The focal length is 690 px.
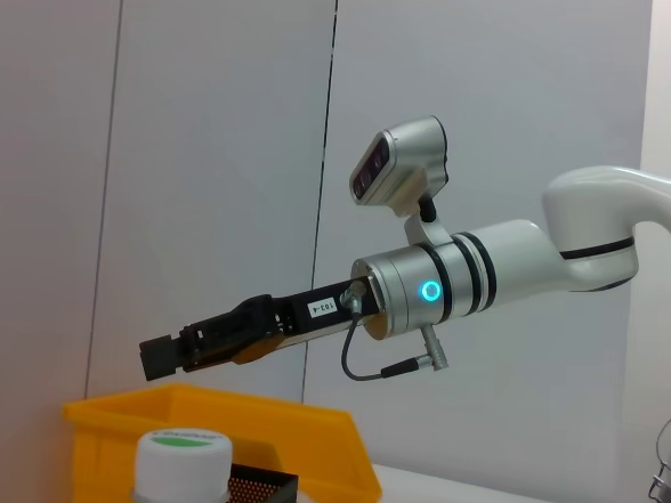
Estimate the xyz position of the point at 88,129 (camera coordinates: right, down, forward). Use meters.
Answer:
(-0.199, -0.098, 0.567)

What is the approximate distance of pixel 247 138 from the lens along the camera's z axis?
2.572ft

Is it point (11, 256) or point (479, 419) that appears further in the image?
point (479, 419)

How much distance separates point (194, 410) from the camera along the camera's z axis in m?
0.628

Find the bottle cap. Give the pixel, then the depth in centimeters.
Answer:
(184, 448), 22.2 centimeters

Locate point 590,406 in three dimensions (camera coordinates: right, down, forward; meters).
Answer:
(0.299, 0.183, 0.818)

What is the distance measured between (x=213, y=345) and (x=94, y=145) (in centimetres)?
21.1

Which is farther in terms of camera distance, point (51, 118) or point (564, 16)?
point (564, 16)

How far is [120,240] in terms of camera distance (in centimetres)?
60.7

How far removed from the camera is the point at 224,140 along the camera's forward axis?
0.744 metres

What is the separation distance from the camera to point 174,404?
0.635m

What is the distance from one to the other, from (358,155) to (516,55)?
0.234 m

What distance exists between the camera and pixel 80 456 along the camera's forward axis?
1.735 ft

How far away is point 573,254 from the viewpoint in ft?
1.747

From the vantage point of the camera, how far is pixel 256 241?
32.01 inches

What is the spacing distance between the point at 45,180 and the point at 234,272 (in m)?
0.279

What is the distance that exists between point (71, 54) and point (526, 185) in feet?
1.785

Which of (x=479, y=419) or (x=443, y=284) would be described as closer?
(x=443, y=284)
